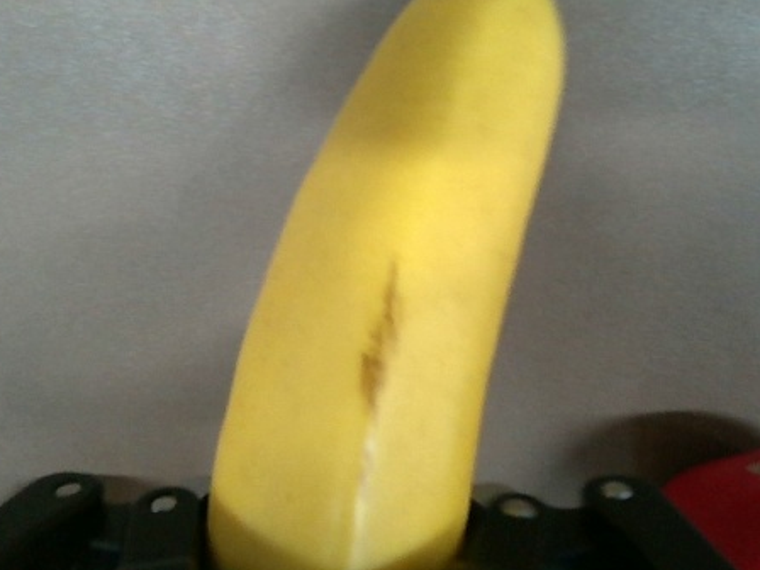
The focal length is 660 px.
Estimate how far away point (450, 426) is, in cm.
10.5
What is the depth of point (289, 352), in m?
0.106
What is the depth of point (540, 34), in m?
0.134
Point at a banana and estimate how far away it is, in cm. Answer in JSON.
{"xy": [345, 453], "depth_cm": 9.8}
